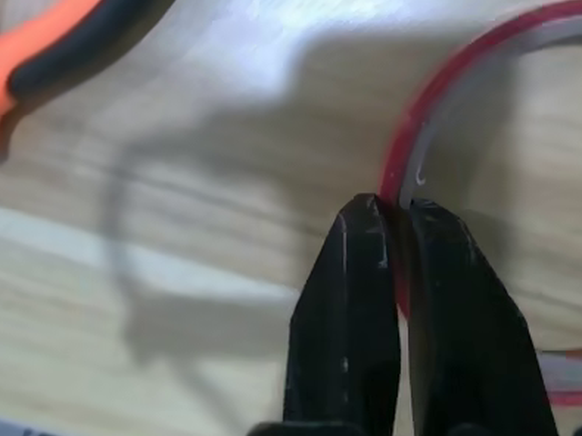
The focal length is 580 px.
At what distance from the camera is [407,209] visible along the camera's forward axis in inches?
4.78

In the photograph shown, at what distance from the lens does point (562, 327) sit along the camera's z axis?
0.138 metres

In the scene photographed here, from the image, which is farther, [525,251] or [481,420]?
[525,251]

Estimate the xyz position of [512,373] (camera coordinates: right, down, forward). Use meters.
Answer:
(0.030, 0.021, 0.078)

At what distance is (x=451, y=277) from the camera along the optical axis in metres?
0.095

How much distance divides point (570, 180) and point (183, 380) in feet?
0.341

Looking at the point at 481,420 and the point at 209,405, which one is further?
the point at 209,405

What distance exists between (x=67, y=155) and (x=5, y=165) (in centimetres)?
1.5

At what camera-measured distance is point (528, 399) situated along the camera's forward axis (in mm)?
74

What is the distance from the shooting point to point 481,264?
9.8 centimetres

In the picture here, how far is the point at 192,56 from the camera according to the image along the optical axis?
0.133 m

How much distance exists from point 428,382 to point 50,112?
10.3 cm

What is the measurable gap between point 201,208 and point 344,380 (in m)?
0.071

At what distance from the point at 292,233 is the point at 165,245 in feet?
0.098

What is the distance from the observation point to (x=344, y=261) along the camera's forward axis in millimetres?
99

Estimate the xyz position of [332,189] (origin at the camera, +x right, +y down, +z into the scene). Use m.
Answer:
(0.009, -0.007, 0.136)

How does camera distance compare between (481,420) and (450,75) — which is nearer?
(481,420)

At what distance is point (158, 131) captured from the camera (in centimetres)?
13.7

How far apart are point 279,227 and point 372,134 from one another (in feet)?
0.100

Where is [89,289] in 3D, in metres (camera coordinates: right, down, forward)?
(-0.048, 0.017, 0.145)

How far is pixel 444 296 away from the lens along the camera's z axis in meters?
0.091
